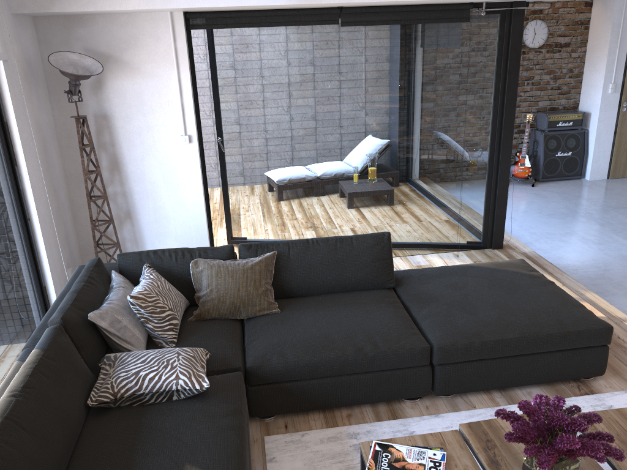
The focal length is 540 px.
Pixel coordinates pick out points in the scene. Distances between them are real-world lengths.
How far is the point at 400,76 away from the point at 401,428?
9.72 ft

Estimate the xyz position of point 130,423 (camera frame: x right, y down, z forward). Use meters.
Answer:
(-0.76, 0.75, 2.26)

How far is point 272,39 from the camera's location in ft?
15.0

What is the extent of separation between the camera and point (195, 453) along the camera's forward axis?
6.80 ft

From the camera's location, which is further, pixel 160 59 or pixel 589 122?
pixel 589 122

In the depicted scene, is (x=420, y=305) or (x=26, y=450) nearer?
(x=26, y=450)

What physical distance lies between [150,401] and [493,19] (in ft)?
12.4

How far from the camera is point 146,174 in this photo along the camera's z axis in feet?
13.5

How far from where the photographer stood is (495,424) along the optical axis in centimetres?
220

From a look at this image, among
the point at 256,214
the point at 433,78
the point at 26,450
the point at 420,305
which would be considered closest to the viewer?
the point at 26,450

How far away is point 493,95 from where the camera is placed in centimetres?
447

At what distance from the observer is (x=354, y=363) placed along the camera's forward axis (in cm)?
275

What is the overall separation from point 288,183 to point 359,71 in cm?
118

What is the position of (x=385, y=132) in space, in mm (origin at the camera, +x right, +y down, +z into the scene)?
(625, -963, 4714)

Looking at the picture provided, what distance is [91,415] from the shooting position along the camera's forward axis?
2329 millimetres

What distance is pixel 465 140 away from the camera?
15.2ft

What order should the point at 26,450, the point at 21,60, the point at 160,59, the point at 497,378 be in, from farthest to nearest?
the point at 160,59
the point at 21,60
the point at 497,378
the point at 26,450

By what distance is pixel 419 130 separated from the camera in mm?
4666

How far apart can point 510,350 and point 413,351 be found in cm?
53

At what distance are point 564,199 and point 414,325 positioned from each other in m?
4.83

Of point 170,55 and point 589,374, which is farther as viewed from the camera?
point 170,55

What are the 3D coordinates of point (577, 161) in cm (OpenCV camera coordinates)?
(374, -116, 770)

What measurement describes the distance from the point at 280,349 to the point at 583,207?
5219mm
